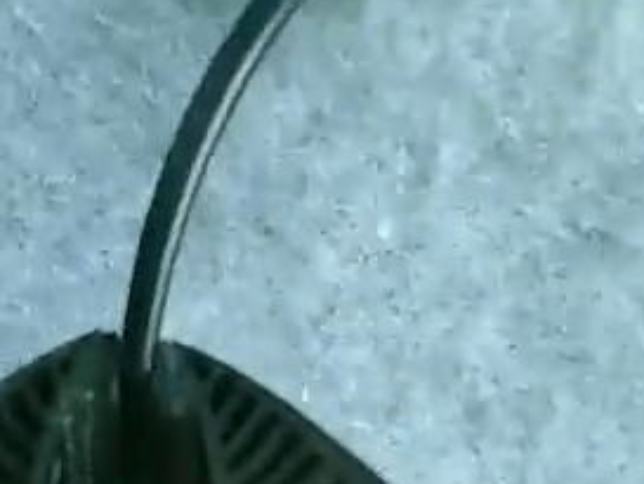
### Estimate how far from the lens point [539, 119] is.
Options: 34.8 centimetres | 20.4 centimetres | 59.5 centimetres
20.4 centimetres

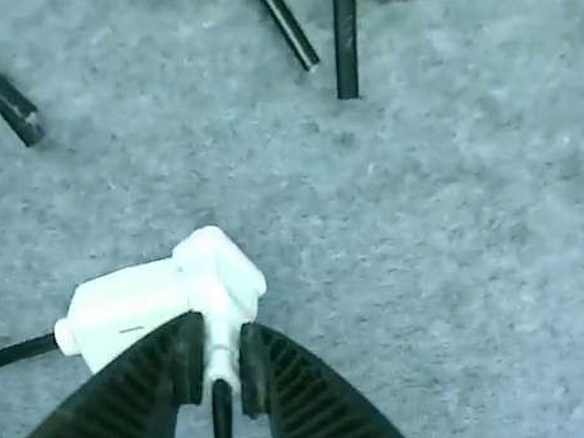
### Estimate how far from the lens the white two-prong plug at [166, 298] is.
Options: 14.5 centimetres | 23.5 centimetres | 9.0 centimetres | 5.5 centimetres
14.5 centimetres

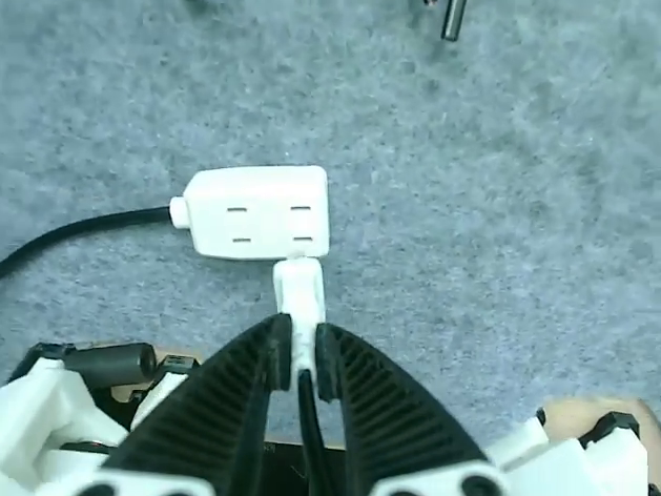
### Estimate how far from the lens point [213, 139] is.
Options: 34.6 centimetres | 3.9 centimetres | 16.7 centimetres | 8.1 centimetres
16.7 centimetres

